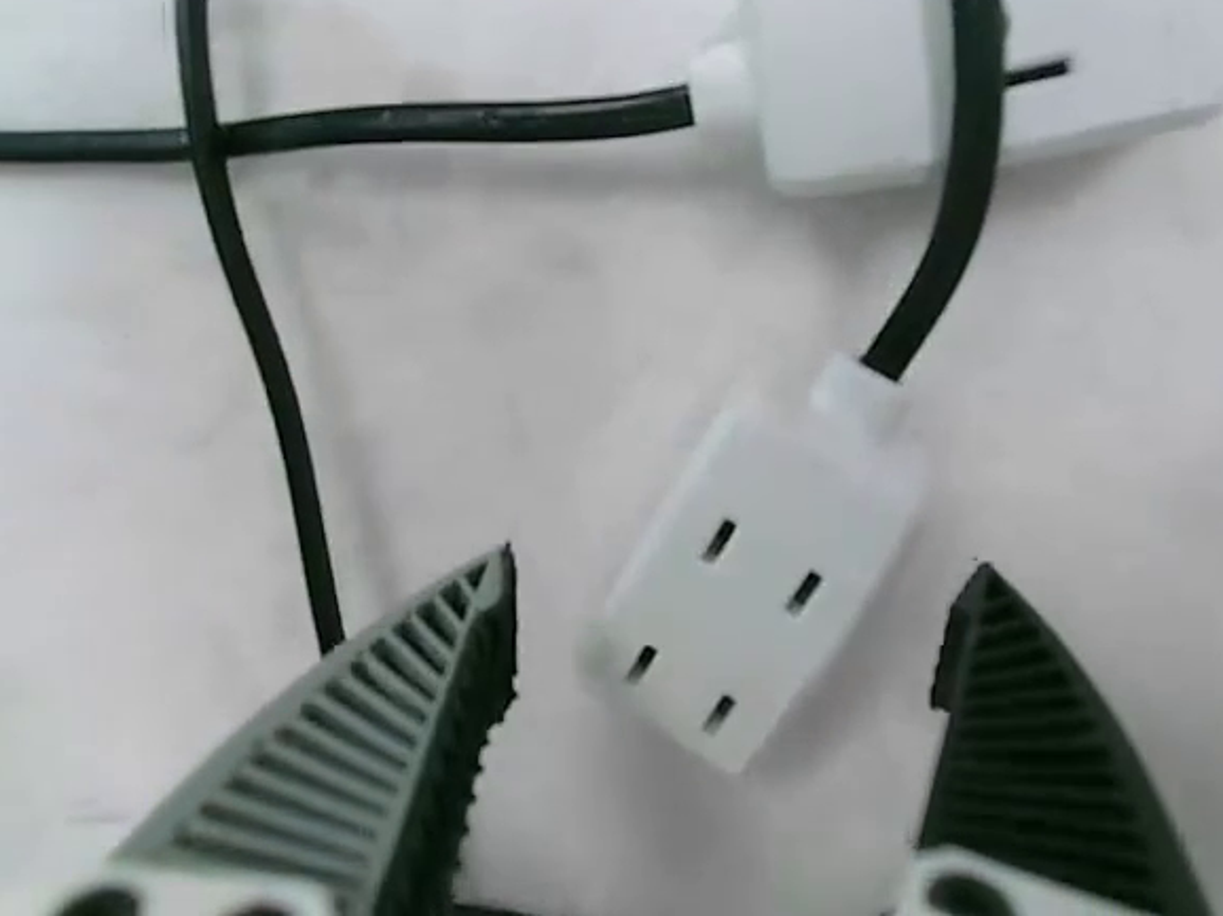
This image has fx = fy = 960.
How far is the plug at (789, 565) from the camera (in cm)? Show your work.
True size ≈ 2.9 cm
Opposite edges: (671, 495), (862, 608)
Size in pixels = √((862 - 671)² + (608 - 495)²) = 222 px
Distance = focal length × true size / size in pixels = 960 × 2.9 / 222 = 12.5 cm
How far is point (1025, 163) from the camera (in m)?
0.12
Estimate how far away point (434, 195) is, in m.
0.12
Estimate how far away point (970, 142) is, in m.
0.10
